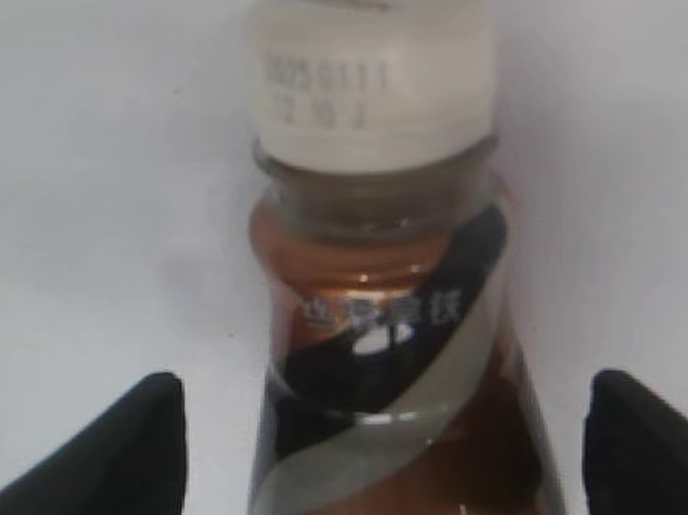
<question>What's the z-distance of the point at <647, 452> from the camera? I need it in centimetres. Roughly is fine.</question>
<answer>10</answer>
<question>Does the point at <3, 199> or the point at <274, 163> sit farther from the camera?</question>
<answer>point at <3, 199></answer>
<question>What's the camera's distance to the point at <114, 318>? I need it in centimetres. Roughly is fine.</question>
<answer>15</answer>
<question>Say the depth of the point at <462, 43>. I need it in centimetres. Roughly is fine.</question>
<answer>8</answer>
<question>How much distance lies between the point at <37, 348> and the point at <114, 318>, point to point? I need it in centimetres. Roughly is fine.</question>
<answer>2</answer>
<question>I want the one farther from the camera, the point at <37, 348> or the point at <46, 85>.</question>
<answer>point at <37, 348></answer>
